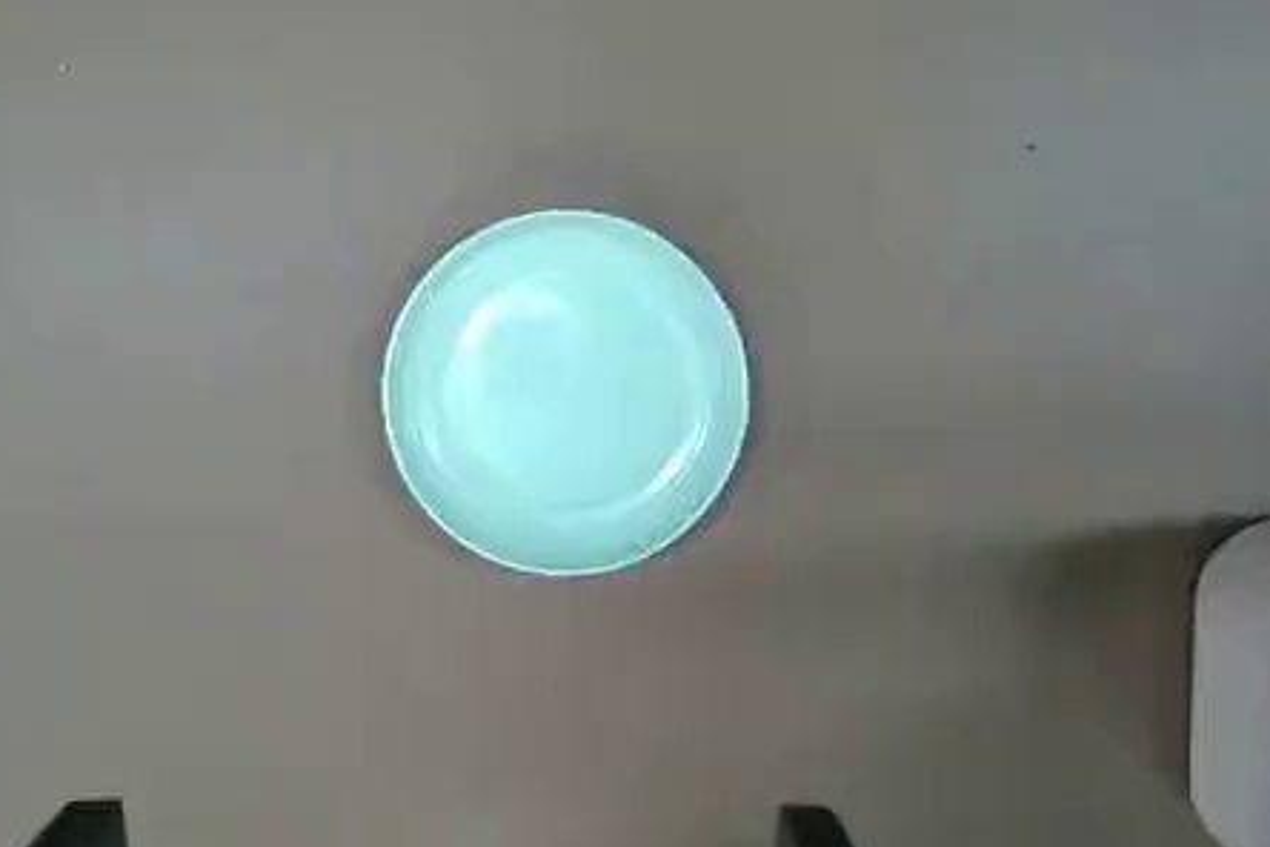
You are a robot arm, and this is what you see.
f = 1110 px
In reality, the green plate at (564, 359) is 20.0 cm wide.
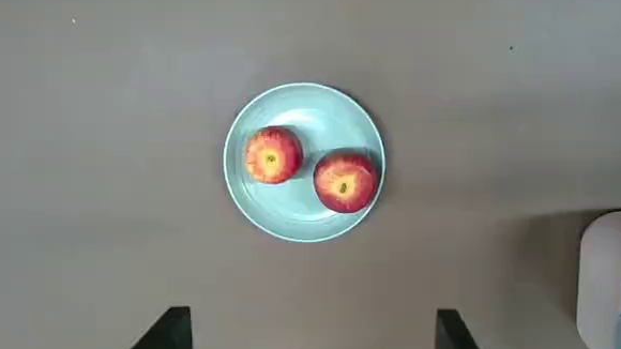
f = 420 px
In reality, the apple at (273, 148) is 6.4 cm wide.
